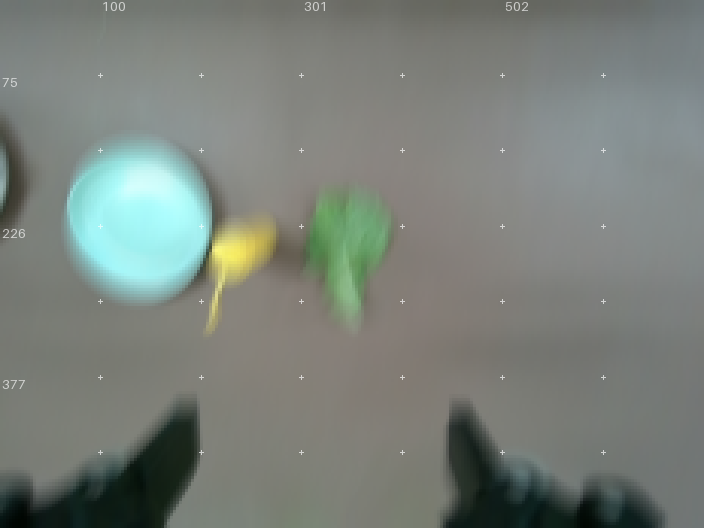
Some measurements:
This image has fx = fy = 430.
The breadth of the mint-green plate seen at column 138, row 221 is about 19.9 cm.
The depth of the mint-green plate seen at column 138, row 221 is 59.2 cm.
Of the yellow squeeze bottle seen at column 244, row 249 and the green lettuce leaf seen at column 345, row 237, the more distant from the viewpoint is the green lettuce leaf.
